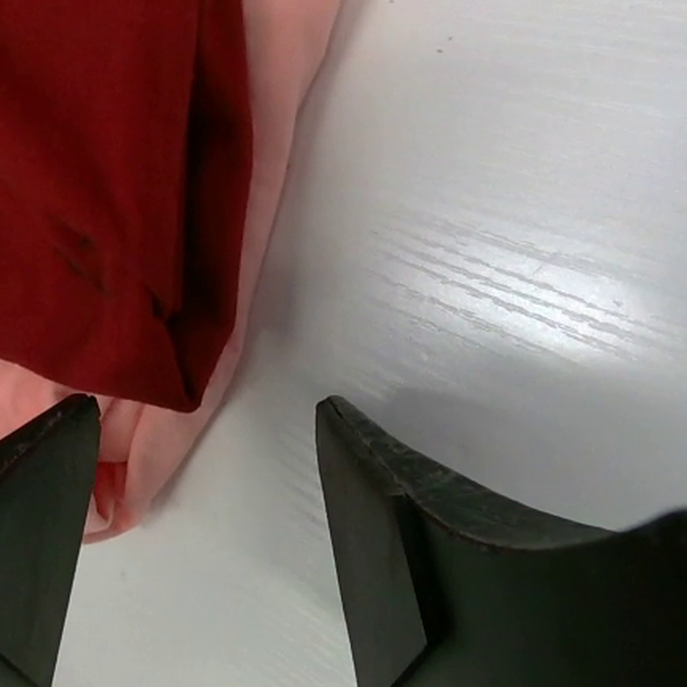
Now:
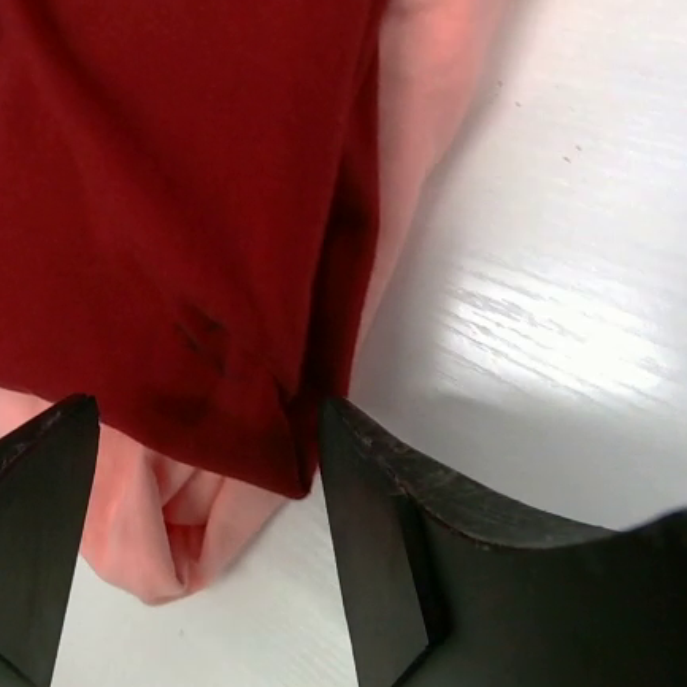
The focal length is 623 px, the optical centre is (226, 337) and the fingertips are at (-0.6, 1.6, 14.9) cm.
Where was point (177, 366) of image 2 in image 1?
[63, 292]
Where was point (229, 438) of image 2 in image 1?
[118, 357]
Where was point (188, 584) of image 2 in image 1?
[113, 520]
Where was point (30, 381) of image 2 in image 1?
out of view
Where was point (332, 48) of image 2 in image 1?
out of view
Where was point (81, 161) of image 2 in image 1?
out of view
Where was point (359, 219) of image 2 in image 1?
[230, 126]
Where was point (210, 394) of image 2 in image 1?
[95, 316]
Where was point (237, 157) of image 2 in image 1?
[92, 68]
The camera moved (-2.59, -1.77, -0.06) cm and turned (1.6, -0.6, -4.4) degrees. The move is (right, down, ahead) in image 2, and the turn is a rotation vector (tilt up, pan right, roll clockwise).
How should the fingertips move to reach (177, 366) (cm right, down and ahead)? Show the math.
Match in image 1: (63, 292)
Lens distortion: small
Corrected for the turn = (63, 292) rotated by (-1.6, 0.6, 4.4) degrees = (73, 297)
Parallax in x = 73 − 177 = -104 px
Pixels from centre = 73 − 226 = -153 px
Depth = (focal length × move right − pixels from centre × move ahead) ÷ parallax = (623 × (-2.59) − (-153) × (-0.06)) ÷ (-104) = (-1613.57 − 9.18) ÷ (-104) = -1622.75 ÷ (-104) = 15.6 cm
Right of the camera = (x − centre x) × depth ÷ focal length = (177 − 226) × 15.6 ÷ 623 = -1.2 cm
Down from the camera = (y − centre y) × depth ÷ focal length = (366 − 337) × 15.6 ÷ 623 = 0.7 cm
From the fingertips = (right, down, depth) − fingertips = (-1.2, 0.7, 15.6) − (-0.6, 1.6, 14.9) = (-0.6, -0.9, 0.7) cm
Would closing now pinch that exact spot? maybe
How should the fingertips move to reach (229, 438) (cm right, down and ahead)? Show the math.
Match in image 1: (118, 357)
Lens distortion: small
Corrected for the turn = (118, 357) rotated by (-1.6, 0.6, 4.4) degrees = (123, 366)
Parallax in x = 123 − 229 = -106 px
Pixels from centre = 123 − 226 = -103 px
Depth = (focal length × move right − pixels from centre × move ahead) ÷ parallax = (623 × (-2.59) − (-103) × (-0.06)) ÷ (-106) = (-1613.57 − 6.18) ÷ (-106) = -1619.75 ÷ (-106) = 15.3 cm
Right of the camera = (x − centre x) × depth ÷ focal length = (229 − 226) × 15.3 ÷ 623 = 0.1 cm
Down from the camera = (y − centre y) × depth ÷ focal length = (438 − 337) × 15.3 ÷ 623 = 2.5 cm
From the fingertips = (right, down, depth) − fingertips = (0.1, 2.5, 15.3) − (-0.6, 1.6, 14.9) = (0.7, 0.9, 0.4) cm
Would closing now pinch that exact spot? yes
